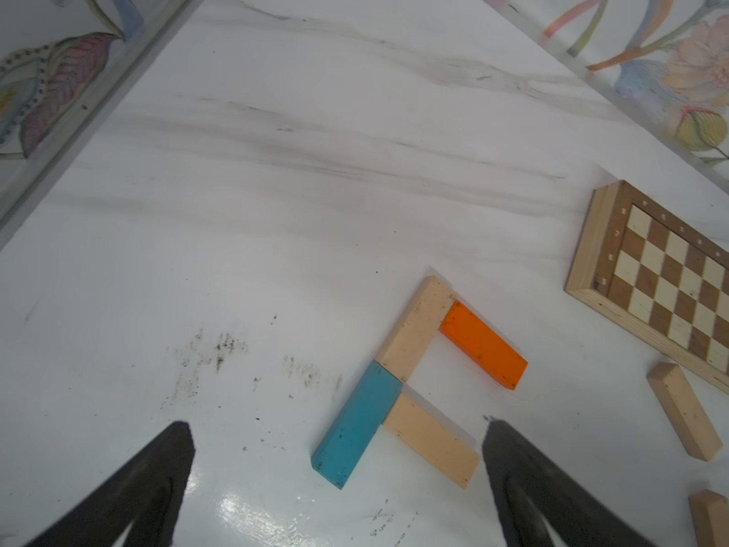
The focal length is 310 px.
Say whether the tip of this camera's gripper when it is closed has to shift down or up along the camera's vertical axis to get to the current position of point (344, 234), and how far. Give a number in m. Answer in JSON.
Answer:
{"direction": "up", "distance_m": 0.082}

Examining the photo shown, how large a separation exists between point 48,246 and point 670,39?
62.8 cm

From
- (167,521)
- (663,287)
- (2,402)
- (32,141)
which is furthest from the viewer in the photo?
(663,287)

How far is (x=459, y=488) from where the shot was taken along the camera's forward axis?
0.28 metres

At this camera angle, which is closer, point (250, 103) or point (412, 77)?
point (250, 103)

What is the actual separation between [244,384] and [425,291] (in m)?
0.17

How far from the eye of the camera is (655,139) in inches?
15.71

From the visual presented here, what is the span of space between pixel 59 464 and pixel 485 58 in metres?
0.51

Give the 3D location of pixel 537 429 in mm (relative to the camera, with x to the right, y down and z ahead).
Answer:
(163, 138, 309)

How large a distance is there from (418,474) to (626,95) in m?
0.49

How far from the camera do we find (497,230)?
32.2 centimetres

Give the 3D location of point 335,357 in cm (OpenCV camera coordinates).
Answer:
(-2.6, 6.7, 26.3)

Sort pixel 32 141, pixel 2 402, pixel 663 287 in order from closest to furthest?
1. pixel 2 402
2. pixel 32 141
3. pixel 663 287

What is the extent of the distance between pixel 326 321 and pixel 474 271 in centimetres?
15.3

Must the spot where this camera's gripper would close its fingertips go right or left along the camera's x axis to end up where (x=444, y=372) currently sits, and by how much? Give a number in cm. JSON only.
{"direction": "right", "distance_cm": 8.0}

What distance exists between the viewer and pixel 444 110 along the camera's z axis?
0.32 metres

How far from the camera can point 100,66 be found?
0.27 meters

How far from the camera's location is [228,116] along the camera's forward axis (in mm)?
260

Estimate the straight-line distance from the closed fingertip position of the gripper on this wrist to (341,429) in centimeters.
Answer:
16.3

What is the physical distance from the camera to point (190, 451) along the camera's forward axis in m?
0.09

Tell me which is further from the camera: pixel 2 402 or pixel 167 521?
pixel 2 402

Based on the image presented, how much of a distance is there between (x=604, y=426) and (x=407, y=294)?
0.24 m

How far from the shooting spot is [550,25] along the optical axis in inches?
15.00

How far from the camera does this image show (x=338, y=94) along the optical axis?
0.956 feet

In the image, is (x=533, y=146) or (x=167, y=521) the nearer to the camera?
(x=167, y=521)

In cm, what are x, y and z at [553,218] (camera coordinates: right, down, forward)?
(20.0, -5.5, 34.4)

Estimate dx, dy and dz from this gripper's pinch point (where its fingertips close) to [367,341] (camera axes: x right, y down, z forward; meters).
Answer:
(0.009, 0.007, 0.177)
